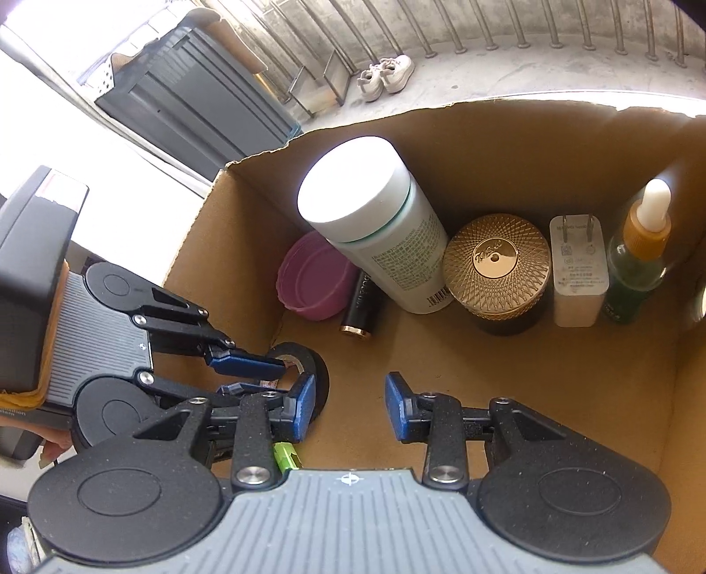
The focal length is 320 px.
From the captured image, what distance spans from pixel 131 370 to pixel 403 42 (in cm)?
167.0

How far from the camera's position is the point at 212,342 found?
177mm

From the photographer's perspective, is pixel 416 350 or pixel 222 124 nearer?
pixel 416 350

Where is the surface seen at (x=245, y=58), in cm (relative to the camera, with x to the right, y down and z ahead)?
(-36.7, -83.2, 86.6)

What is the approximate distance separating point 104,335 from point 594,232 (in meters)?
0.252

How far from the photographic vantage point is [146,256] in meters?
0.731

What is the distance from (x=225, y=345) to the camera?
181 millimetres

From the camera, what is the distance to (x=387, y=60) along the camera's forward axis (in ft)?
3.682

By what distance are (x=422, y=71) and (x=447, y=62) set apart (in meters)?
0.120

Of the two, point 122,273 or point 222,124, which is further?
point 222,124

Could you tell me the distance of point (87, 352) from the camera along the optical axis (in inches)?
4.34

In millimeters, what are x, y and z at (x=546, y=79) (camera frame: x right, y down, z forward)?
(686, -779, 810)

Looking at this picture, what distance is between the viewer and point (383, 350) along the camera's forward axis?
0.732 ft

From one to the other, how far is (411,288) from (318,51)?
1.774 m

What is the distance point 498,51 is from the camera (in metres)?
0.974

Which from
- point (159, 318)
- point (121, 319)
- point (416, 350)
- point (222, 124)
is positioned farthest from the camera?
point (222, 124)

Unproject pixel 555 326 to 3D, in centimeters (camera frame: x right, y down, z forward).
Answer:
(11.9, 1.5, 16.7)

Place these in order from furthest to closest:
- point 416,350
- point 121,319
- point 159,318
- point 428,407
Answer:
point 416,350 > point 159,318 > point 121,319 > point 428,407

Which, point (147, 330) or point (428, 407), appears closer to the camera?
point (428, 407)

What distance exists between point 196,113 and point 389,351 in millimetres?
983

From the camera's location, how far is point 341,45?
1.302m

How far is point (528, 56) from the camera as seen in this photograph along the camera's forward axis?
0.888 metres

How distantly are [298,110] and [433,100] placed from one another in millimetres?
730
